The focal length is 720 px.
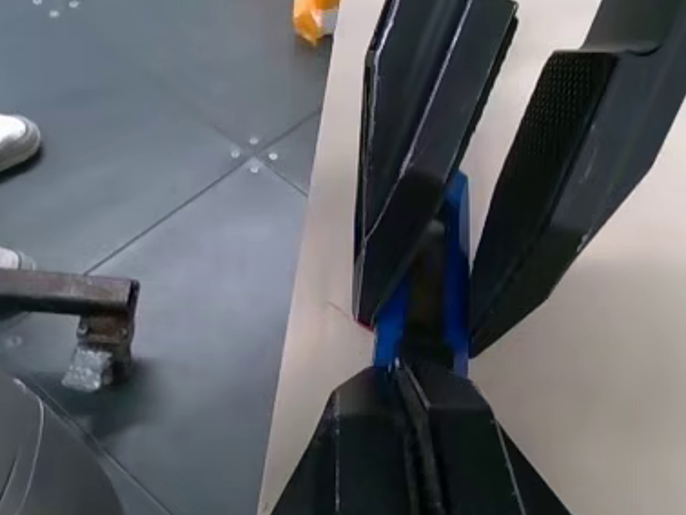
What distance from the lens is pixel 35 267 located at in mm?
865

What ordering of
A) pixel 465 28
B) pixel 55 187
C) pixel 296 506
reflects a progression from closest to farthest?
pixel 296 506 → pixel 465 28 → pixel 55 187

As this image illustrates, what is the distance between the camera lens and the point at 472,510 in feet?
0.20

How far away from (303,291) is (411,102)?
0.04 metres

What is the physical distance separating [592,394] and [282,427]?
5.2cm

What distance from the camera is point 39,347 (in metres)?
0.82

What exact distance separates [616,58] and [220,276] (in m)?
0.83

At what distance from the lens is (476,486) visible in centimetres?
6.4

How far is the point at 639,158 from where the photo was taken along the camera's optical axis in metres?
0.09

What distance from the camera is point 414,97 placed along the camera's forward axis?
0.313 feet

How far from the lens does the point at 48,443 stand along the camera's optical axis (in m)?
0.33

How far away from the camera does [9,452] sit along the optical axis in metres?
0.31

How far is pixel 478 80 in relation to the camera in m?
0.09

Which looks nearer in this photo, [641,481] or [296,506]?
[296,506]

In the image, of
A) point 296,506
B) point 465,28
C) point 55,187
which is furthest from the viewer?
point 55,187

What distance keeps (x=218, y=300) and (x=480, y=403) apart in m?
0.82

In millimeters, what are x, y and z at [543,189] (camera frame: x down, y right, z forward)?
(-9, 27, 97)

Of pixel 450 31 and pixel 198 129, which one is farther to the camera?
pixel 198 129

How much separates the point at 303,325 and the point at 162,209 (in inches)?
33.42

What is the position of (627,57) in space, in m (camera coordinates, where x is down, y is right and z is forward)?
(-0.025, 0.035, 0.091)

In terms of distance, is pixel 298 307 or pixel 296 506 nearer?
pixel 296 506

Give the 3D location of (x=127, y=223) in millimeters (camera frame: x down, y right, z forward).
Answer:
(-41, -270, 914)

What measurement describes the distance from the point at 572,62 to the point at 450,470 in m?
0.06
